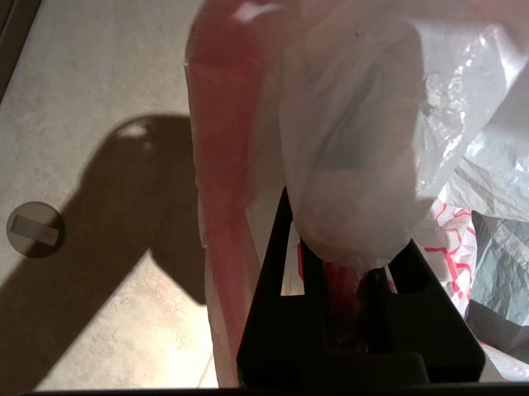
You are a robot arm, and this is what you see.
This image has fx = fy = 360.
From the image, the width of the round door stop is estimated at 62 mm.
